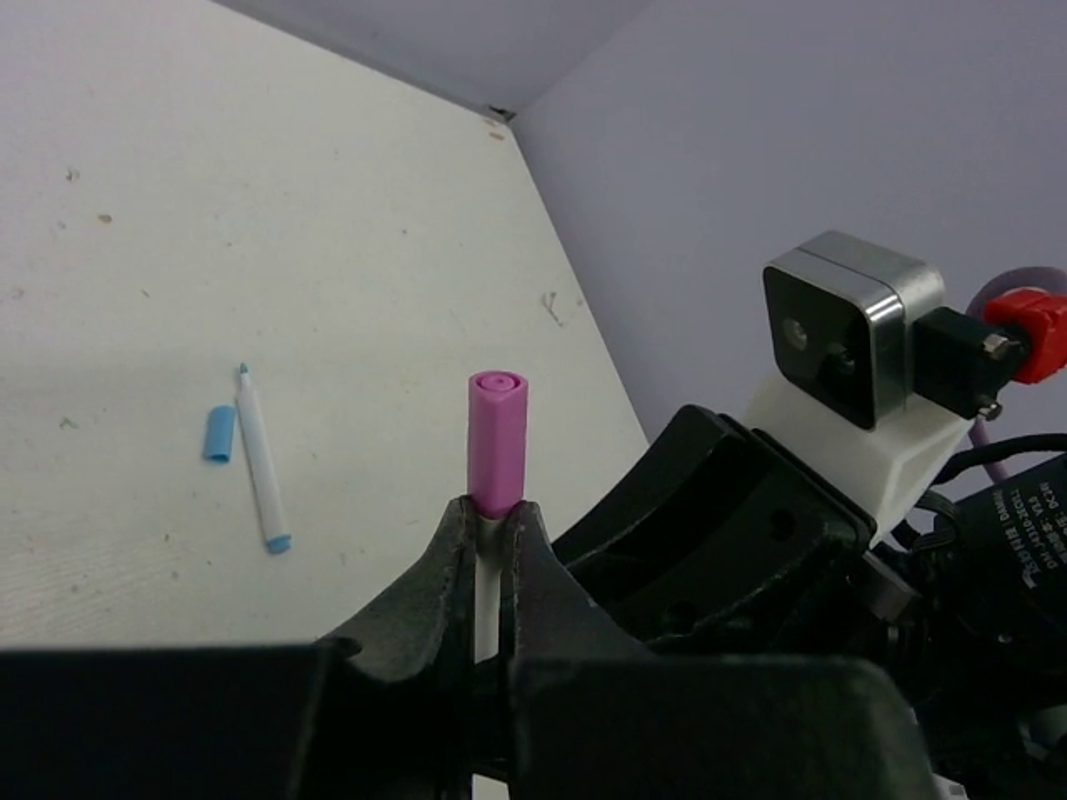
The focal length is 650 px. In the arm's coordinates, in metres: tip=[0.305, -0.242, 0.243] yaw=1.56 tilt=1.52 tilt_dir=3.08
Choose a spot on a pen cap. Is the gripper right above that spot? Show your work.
Pen cap: at (497, 395)
Where the gripper would land: (119, 689)
Offset right in the picture: about -0.023 m (measured parallel to the ground, though from here the point appears right of the landing spot)
Offset up in the picture: about 0.009 m
Picture right, in the arm's axes = (cos(yaw), sin(yaw)) = (cos(1.56), sin(1.56)) = (0.011, 1.000)
Picture up, in the arm's axes = (-sin(yaw), cos(yaw)) = (-1.000, 0.011)
Move = offset right * picture right + offset up * picture up = -0.023 * (0.011, 1.000) + 0.009 * (-1.000, 0.011) = (-0.009, -0.023) m
Target = tip + move = (0.305, -0.242) + (-0.009, -0.023) = (0.296, -0.265) m
Length of the move = sqrt((-0.009)^2 + (-0.023)^2) = 0.025 m
Lined up (within 0.02 m)? 0.025 >= 0.02, so no
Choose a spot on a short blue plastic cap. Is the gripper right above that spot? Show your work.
Short blue plastic cap: at (220, 420)
Where the gripper would land: (119, 689)
Offset right in the picture: about 0.000 m
Offset up in the picture: about 0.138 m
Picture right, in the arm's axes = (cos(yaw), sin(yaw)) = (cos(1.56), sin(1.56)) = (0.011, 1.000)
Picture up, in the arm's axes = (-sin(yaw), cos(yaw)) = (-1.000, 0.011)
Move = offset right * picture right + offset up * picture up = 0.000 * (0.011, 1.000) + 0.138 * (-1.000, 0.011) = (-0.138, 0.002) m
Target = tip + move = (0.305, -0.242) + (-0.138, 0.002) = (0.167, -0.240) m
Length of the move = sqrt((-0.138)^2 + 0.002^2) = 0.138 m
Lined up (within 0.02 m)? 0.138 >= 0.02, so no
